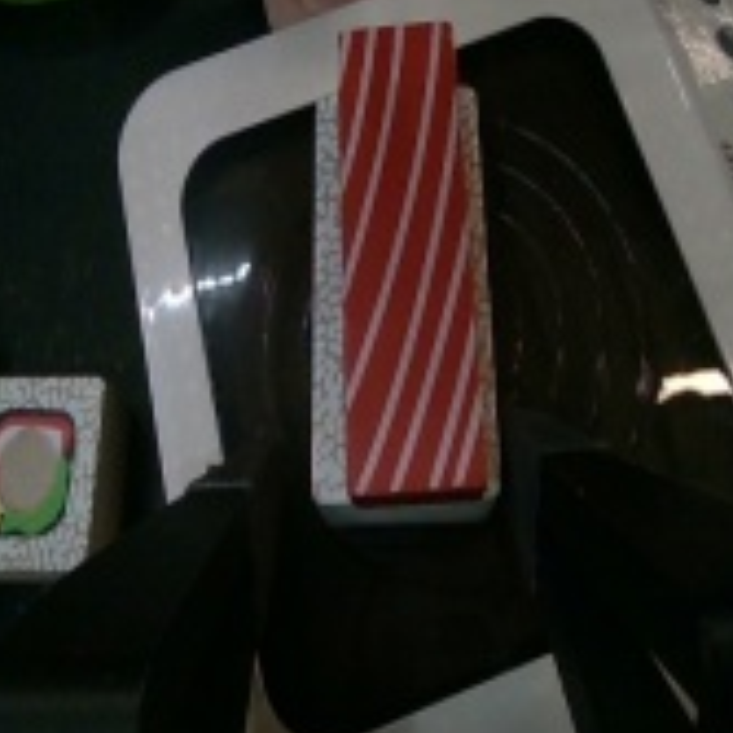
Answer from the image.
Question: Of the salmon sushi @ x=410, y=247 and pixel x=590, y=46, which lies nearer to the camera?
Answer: The salmon sushi @ x=410, y=247, I think.

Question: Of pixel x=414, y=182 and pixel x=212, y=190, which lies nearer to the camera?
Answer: Pixel x=414, y=182, I think.

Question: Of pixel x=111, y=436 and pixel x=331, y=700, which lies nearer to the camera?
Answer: Pixel x=331, y=700, I think.

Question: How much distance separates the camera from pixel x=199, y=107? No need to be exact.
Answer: The depth is 176 millimeters.

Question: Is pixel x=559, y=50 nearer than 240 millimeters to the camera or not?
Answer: Yes

